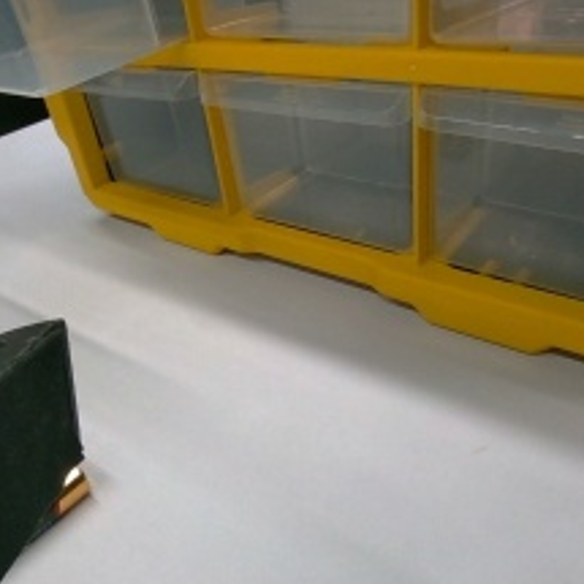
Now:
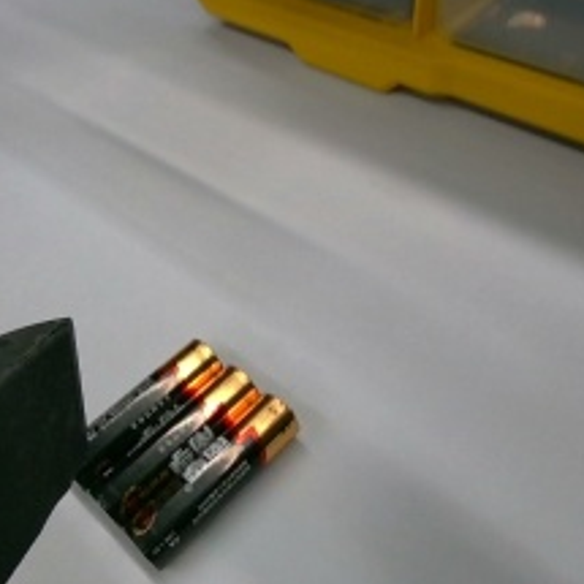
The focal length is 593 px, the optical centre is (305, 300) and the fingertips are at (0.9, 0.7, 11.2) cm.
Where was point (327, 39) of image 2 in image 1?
[175, 220]
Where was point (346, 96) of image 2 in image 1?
[189, 259]
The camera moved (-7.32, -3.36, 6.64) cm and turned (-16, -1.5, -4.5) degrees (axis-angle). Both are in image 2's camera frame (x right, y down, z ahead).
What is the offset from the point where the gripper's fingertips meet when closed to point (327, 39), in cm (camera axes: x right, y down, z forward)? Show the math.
Same point in image 1: (175, 220)
Lens distortion: small
Corrected for the turn = (175, 220) rotated by (16, 1.5, 4.5) degrees = (195, 30)
Disparity in x = 195 - 327 = -132 px
Pixels from centre = 195 - 305 = -110 px
Depth = (focal length × move right - pixels from centre × move ahead) / disparity = (593 × (-7.32) - (-110) × 6.64) / (-132) = (-4340.76 - (-730.4)) / (-132) = -3610.36 / (-132) = 27.4 cm
Right of the camera = (x - centre x) × depth / focal length = (327 - 305) × 27.4 / 593 = 1.0 cm
Down from the camera = (y - centre y) × depth / focal length = (39 - 300) × 27.4 / 593 = -12.1 cm
From the fingertips = (right, down, depth) - fingertips = (1.0, -12.1, 27.4) - (0.9, 0.7, 11.2) = (0.1, -12.8, 16.2) cm
If I closed now, would that point be between the fingertips? no
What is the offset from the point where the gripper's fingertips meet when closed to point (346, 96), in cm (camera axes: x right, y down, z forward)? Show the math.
Same point in image 1: (189, 259)
Lens distortion: small
Corrected for the turn = (189, 259) rotated by (16, 1.5, 4.5) degrees = (209, 76)
Disparity in x = 209 - 346 = -137 px
Pixels from centre = 209 - 305 = -96 px
Depth = (focal length × move right - pixels from centre × move ahead) / disparity = (593 × (-7.32) - (-96) × 6.64) / (-137) = (-4340.76 - (-637.44)) / (-137) = -3703.32 / (-137) = 27.0 cm
Right of the camera = (x - centre x) × depth / focal length = (346 - 305) × 27.0 / 593 = 1.9 cm
Down from the camera = (y - centre y) × depth / focal length = (96 - 300) × 27.0 / 593 = -9.3 cm
From the fingertips = (right, down, depth) - fingertips = (1.9, -9.3, 27.0) - (0.9, 0.7, 11.2) = (1.0, -10.0, 15.8) cm
If I closed now, would that point be between the fingertips? no
